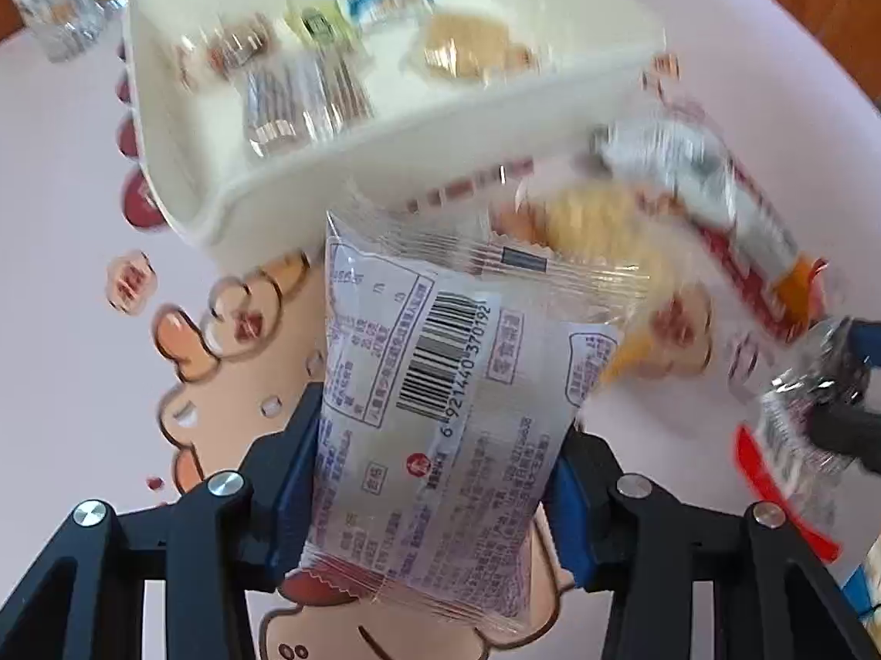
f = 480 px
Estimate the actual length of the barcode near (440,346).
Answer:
2.6 cm end to end.
